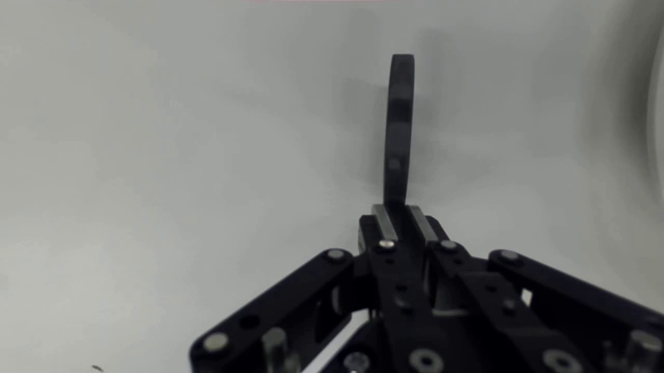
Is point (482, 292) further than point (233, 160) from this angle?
No

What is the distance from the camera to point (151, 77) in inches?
7.16

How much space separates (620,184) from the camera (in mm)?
176

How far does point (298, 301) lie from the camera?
0.096 metres

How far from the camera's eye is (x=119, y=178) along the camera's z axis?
0.195m

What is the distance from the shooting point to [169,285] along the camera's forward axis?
0.678 feet

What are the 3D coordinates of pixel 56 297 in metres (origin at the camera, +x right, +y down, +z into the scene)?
(-0.162, 0.067, 0.213)

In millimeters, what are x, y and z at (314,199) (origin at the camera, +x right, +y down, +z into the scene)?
(-7, 7, 190)

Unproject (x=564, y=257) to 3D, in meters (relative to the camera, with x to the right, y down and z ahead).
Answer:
(0.125, 0.038, 0.187)

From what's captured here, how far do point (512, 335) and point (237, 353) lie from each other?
0.060 meters

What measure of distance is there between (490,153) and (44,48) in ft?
0.766

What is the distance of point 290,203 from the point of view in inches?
7.54

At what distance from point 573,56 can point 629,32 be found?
0.025 m

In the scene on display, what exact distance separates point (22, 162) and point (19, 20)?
74 mm

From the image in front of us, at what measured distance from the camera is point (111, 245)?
0.668 feet

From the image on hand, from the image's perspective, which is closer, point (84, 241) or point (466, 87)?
point (466, 87)

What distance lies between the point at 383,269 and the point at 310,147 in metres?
0.094

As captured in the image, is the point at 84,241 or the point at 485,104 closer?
the point at 485,104

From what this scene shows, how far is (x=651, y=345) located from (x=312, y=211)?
0.139 metres

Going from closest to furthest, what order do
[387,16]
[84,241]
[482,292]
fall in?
[482,292]
[387,16]
[84,241]

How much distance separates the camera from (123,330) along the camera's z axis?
21.5 centimetres

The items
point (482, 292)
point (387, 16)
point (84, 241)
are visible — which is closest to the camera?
point (482, 292)

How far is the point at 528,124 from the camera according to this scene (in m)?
0.175
